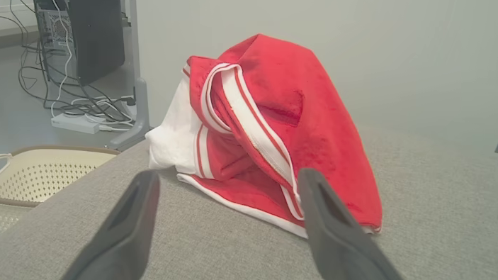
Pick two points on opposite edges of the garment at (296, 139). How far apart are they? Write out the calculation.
Real size ≈ 20.7 cm
Endpoints: (176, 90), (371, 170)
Size in pixels = √((371 − 176)² + (170 − 90)²) = 211 px
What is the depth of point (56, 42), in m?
1.736
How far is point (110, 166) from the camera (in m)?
0.402
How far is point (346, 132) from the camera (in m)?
0.299
